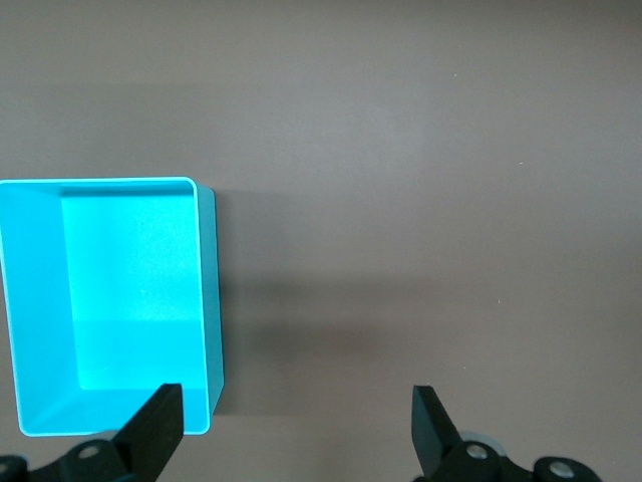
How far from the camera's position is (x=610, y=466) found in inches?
22.65

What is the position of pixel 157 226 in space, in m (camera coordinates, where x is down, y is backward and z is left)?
(-0.025, -0.519, 0.222)

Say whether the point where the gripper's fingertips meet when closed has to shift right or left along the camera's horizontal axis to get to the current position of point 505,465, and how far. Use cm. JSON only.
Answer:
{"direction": "right", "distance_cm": 5.8}

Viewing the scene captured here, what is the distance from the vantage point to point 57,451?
22.13 inches

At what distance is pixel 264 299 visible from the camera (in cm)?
54.1

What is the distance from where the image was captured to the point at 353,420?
1.860 ft

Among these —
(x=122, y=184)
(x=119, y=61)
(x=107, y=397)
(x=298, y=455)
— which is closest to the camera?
(x=122, y=184)

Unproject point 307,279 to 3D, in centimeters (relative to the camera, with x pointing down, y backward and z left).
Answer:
(4.7, -53.6, 2.3)

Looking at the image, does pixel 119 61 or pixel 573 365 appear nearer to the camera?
pixel 119 61

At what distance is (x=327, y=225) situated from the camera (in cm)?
52.3

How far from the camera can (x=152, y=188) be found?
0.479 m

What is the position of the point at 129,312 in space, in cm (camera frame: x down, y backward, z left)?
(9.4, -53.9, 27.1)

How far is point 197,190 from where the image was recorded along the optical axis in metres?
0.437

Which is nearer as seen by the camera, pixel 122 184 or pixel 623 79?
pixel 122 184

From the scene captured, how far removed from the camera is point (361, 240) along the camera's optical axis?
1.725 feet

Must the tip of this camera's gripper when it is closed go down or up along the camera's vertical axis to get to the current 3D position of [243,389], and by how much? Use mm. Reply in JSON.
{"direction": "down", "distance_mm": 146}

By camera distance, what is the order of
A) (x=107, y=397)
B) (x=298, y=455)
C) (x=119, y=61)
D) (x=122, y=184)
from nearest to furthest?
(x=122, y=184) < (x=119, y=61) < (x=107, y=397) < (x=298, y=455)

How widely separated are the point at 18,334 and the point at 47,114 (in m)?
0.280

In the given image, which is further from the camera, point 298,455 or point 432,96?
point 298,455

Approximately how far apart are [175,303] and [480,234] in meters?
0.430

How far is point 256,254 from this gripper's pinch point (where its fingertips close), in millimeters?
379

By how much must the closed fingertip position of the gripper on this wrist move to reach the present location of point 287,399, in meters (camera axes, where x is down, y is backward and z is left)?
(0.161, -0.399, 0.043)

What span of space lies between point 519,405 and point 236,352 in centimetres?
41.7

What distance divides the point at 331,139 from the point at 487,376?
0.399 meters

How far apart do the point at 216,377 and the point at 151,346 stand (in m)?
0.109

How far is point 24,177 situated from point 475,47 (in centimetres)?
61.7

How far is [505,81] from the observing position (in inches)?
19.48
